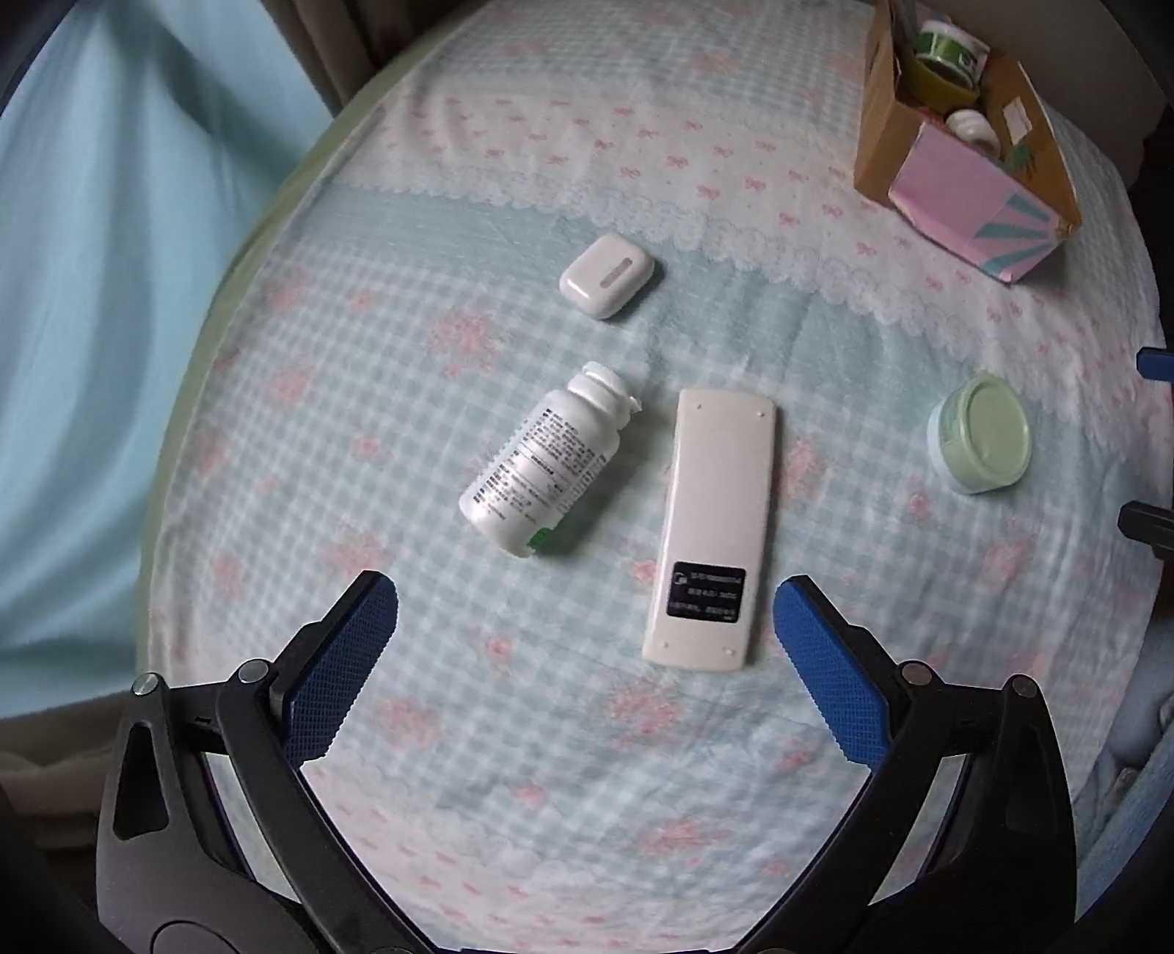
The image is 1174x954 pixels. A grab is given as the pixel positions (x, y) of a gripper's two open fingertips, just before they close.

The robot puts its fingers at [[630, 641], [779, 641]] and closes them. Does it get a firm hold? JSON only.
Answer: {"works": false, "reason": "off_balance"}

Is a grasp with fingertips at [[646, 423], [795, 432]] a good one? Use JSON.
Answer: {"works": false, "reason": "off_balance"}

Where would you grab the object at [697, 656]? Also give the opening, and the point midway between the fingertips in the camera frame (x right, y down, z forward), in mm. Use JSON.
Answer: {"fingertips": [[643, 520], [781, 538]], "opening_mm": 78, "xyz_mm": [68, 42, 237]}

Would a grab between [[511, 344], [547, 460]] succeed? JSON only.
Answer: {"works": false, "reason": "finger_hits_object"}

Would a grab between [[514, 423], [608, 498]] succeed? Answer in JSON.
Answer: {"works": true}

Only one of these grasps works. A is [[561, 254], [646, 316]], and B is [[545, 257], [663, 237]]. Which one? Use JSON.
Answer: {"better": "A", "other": "slips"}

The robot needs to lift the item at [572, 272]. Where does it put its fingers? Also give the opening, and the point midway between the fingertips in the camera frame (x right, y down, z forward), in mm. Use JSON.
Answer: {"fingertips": [[572, 252], [645, 307]], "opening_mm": 65, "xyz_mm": [12, -111, 272]}

